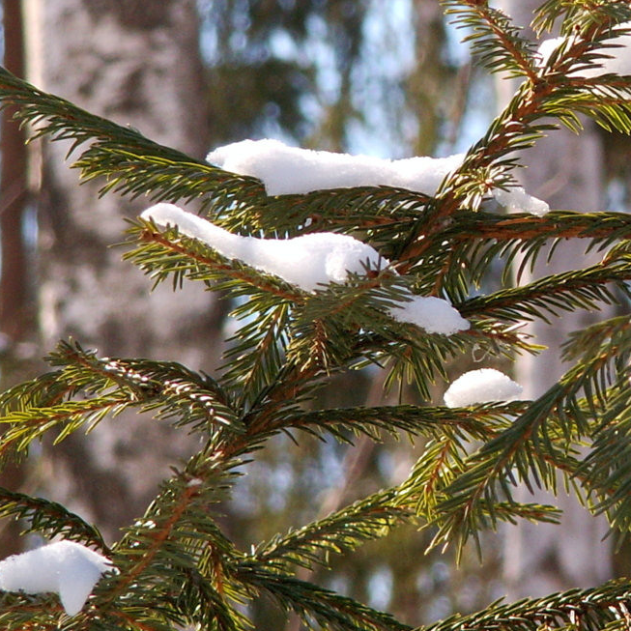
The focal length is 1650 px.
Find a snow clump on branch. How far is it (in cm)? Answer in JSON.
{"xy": [350, 170], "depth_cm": 69.8}
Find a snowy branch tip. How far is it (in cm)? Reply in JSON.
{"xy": [307, 262], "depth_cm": 63.6}
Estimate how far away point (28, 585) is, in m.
0.655
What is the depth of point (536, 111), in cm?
67.6
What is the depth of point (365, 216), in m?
0.693
